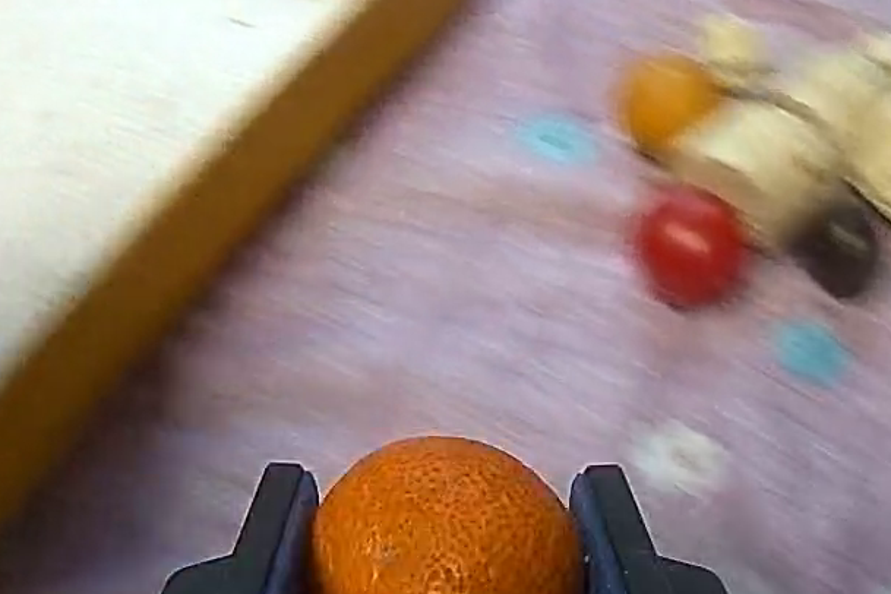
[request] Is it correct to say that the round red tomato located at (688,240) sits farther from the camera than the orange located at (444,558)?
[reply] Yes
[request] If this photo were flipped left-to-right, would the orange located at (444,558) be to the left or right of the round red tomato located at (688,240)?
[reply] Right
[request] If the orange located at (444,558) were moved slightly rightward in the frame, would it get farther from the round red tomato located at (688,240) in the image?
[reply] No
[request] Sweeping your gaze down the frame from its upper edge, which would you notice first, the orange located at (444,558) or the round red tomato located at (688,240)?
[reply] The round red tomato
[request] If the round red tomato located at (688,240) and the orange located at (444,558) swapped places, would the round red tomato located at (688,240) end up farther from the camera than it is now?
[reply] No
